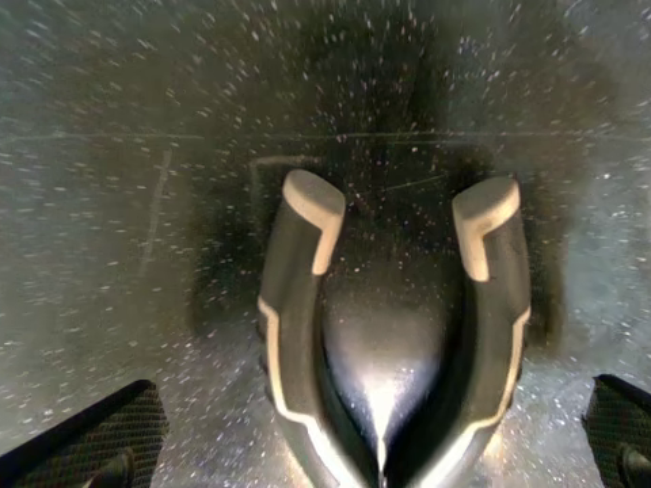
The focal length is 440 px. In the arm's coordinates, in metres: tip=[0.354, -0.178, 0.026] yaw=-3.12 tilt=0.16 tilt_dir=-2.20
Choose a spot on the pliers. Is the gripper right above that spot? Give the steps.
Pliers: at (483, 326)
Spot straight below the gripper: (363, 370)
Error right in the picture ≈ 0.024 m
Error up in the picture ≈ 0.021 m
Picture right, in the arm's axes = (cos(yaw), sin(yaw)) = (cos(-3.12), sin(-3.12)) = (-1.000, -0.022)
Picture up, in the arm's axes = (-sin(yaw), cos(yaw)) = (0.022, -1.000)
Move = error right * picture right + error up * picture up = 0.024 * (-1.000, -0.022) + 0.021 * (0.022, -1.000) = (-0.024, -0.022) m
New position = tip + move = (0.354, -0.178) + (-0.024, -0.022) = (0.330, -0.200) m
Length of the move = sqrt((-0.024)^2 + (-0.022)^2) = 0.033 m
Lined up (within 0.02 m)? 0.033 >= 0.02, so no
